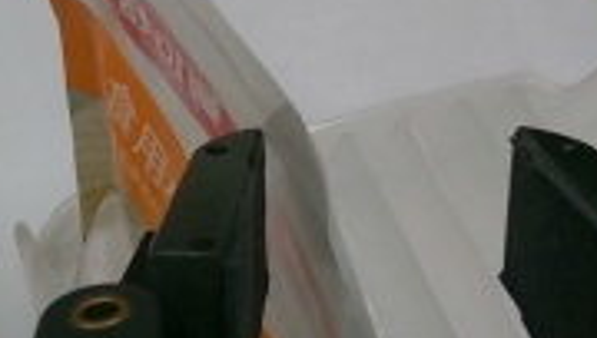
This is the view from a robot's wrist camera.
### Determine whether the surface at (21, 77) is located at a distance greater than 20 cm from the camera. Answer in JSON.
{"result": true}

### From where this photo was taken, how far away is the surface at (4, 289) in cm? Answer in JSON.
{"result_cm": 27.0}

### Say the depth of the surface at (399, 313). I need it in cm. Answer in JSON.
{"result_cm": 30.6}

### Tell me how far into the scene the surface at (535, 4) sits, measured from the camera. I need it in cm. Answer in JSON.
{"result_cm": 41.4}

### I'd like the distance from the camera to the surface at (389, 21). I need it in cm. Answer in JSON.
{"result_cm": 37.8}

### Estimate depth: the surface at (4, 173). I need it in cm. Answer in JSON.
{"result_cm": 28.9}

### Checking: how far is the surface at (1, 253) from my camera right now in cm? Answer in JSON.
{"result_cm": 27.5}

